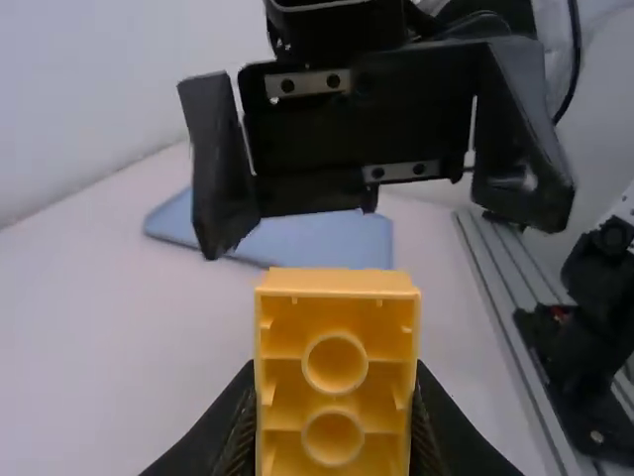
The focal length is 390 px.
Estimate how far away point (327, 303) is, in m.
0.07
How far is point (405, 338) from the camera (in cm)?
7.5
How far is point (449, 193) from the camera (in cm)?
91.6
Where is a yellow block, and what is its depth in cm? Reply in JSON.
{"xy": [338, 331], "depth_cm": 7.4}
